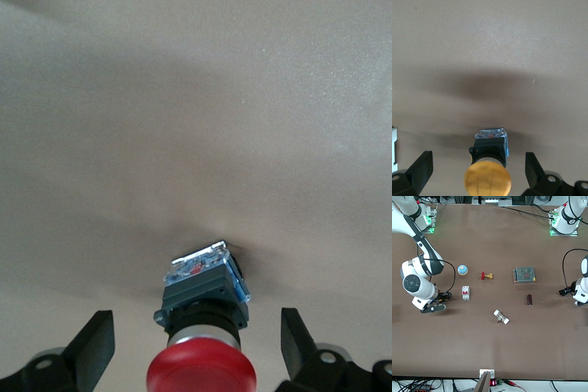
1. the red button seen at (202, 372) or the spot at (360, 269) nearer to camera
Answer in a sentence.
Comparing the red button seen at (202, 372) and the spot at (360, 269), the smaller distance from the camera belongs to the red button seen at (202, 372).
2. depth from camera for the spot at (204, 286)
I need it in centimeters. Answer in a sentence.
The spot at (204, 286) lies at roughly 14.3cm from the camera.
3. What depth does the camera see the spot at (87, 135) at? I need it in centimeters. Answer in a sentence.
The picture puts the spot at (87, 135) at a depth of 15.8cm.
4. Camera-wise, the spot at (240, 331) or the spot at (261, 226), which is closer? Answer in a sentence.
Checking the spot at (240, 331) against the spot at (261, 226), the one with less depth is the spot at (261, 226).
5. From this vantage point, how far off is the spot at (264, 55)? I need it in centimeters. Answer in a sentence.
The distance between the camera and the spot at (264, 55) comes out to 14.0cm.
